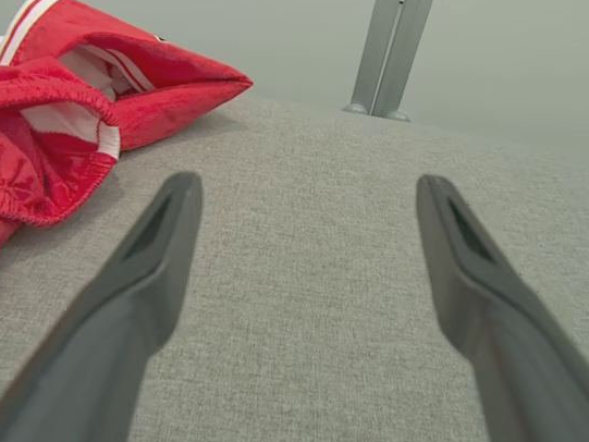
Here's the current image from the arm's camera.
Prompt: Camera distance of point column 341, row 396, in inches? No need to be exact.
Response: 9

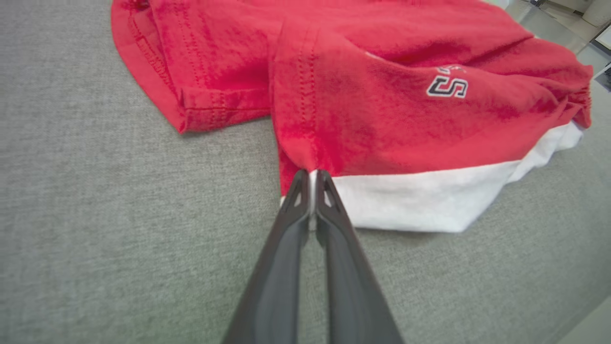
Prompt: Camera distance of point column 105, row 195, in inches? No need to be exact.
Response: 4

